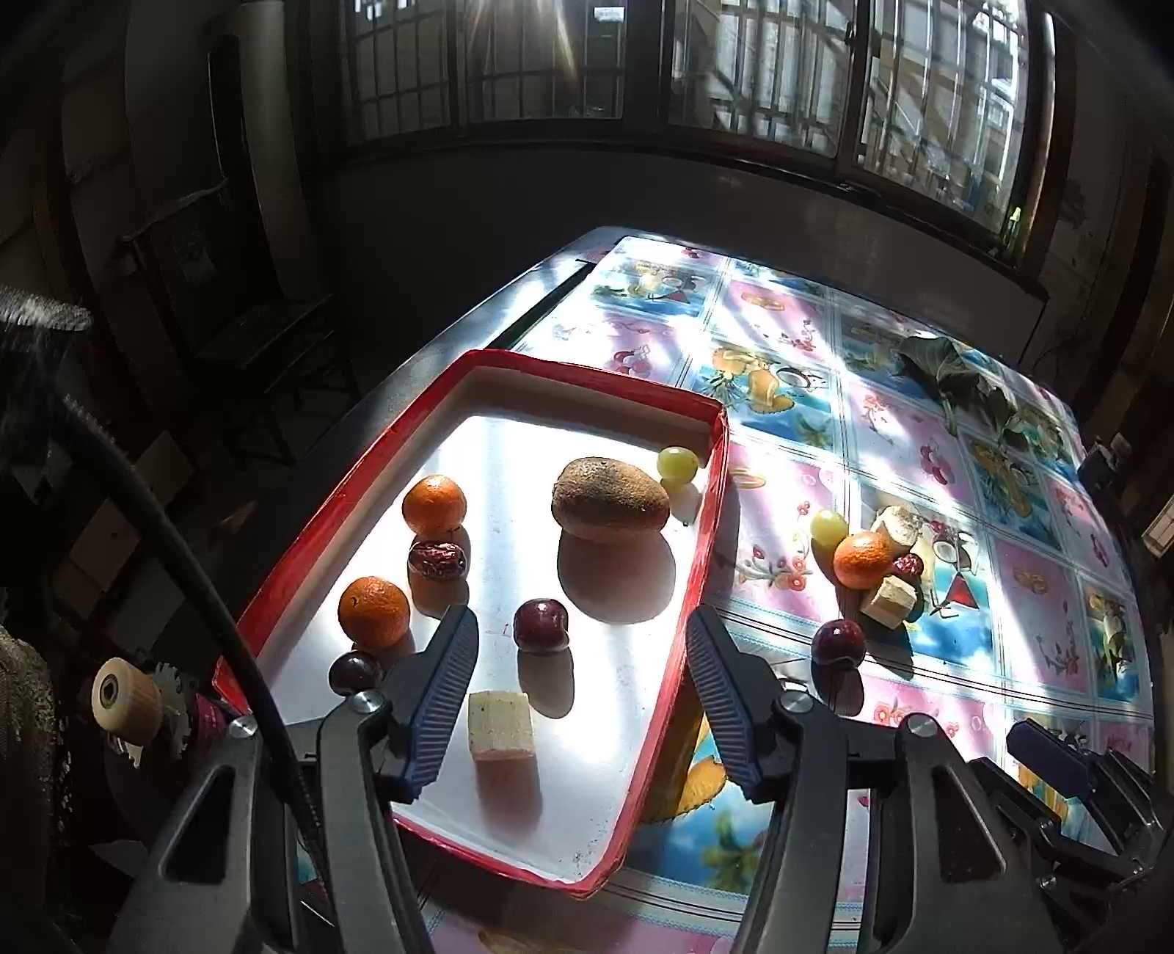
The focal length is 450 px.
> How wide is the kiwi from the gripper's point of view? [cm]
The kiwi is roughly 6.1 centimetres across.
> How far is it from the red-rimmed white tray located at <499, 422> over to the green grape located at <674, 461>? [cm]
In the real scene, the red-rimmed white tray located at <499, 422> and the green grape located at <674, 461> are separated by 12.9 centimetres, point to point.
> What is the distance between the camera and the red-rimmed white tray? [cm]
The depth of the red-rimmed white tray is 32.0 centimetres.
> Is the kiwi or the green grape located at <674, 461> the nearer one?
In this photo, of the kiwi and the green grape located at <674, 461>, the one closer to the camera is the kiwi.
